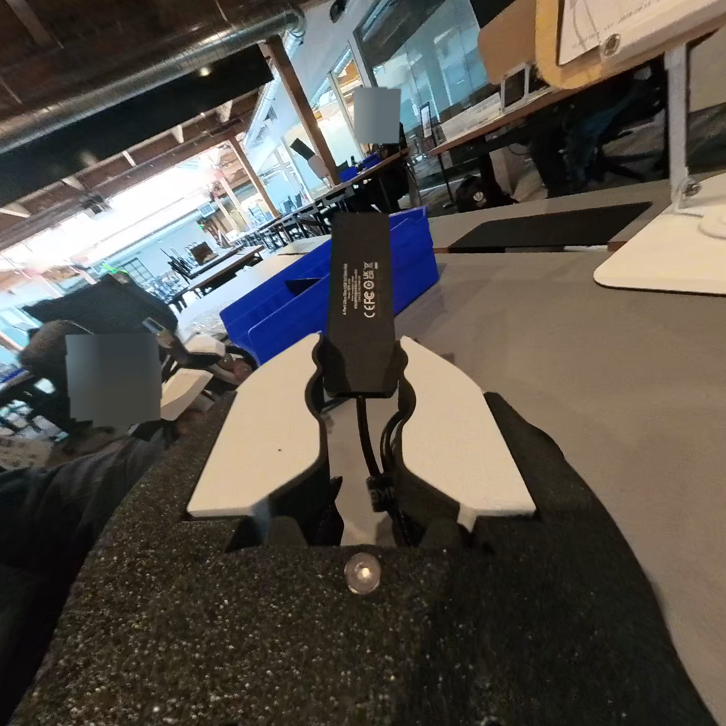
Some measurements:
<question>How far away from the viewer does the spot at (711, 223) sit? Measure in m. Digits only.</question>
<answer>0.266</answer>
<question>please estimate depth for the blue bin near (412, 255)
Measure in m. Digits only.</question>
<answer>0.406</answer>
<question>Q: distance between the hub near (361, 294) and the spot at (453, 384)? Measure in m. Digits only.</question>
<answer>0.070</answer>
<question>Camera distance of the hub near (361, 294)? Measure in m. Digits only.</question>
<answer>0.146</answer>
<question>depth check: the flat black strip near (550, 231) vs the spot at (453, 384), which is farther</question>
<answer>flat black strip near (550, 231)</answer>
<question>What distance separates the blue bin near (412, 255) from the flat black strip near (550, 231)? Measure in m. Digits only.</question>
<answer>0.190</answer>
<question>Find the depth of the spot at (320, 330). Measure in m. Digits only.</question>
<answer>0.358</answer>
<question>Between the spot at (711, 223) and the spot at (591, 318), how far is it? Measure in m. Digits only.</question>
<answer>0.142</answer>
